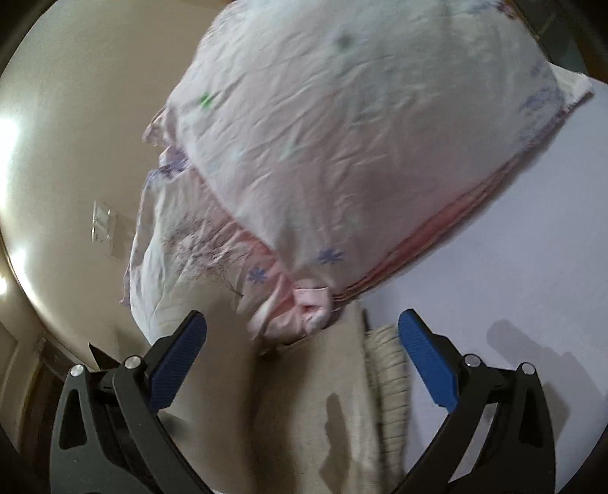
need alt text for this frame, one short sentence Wrist-camera view of a two-finger gripper near flower-print pillows and beige fabric on a pale lilac sheet.
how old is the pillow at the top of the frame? can't tell from a photo
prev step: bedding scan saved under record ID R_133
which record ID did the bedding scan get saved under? The bedding scan was saved under R_133.
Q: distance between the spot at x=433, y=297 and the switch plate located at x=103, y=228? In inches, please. About 27 inches
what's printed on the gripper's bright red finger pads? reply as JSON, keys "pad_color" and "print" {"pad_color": "blue, not red", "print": "none visible"}
